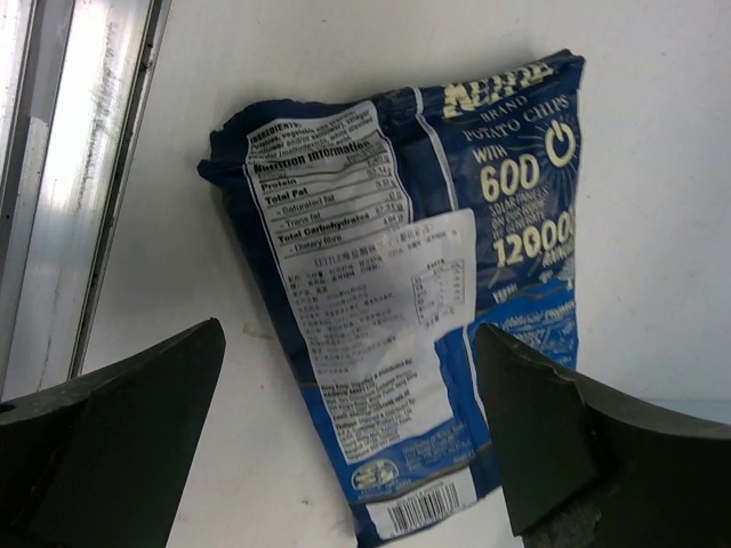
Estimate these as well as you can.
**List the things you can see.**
Blue potato chip bag, two dark gripper fingers, metal rail, pale surface.

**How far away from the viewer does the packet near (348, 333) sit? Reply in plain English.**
That's 15.6 cm.

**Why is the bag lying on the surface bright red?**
The bag isn't red; it is mostly dark blue with white label areas.

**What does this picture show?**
A blue bag of potato chips lies on a pale surface beside a metal rail, with two dark gripper fingers at the lower edges of the view.

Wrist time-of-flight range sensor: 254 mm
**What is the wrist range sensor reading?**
The wrist range sensor reads 254 mm.

